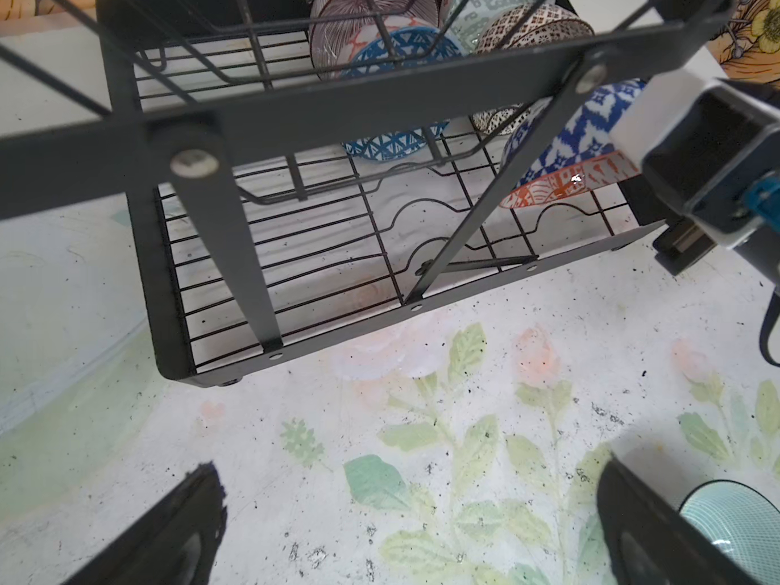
(1) Moving the bowl located at column 734, row 517 horizontally to reach the dish rack located at column 295, row 249: right or left?
Solution: left
(2) Direction in the image for moving the bowl located at column 734, row 517 to the dish rack located at column 295, row 249? Answer up or down.
Solution: up
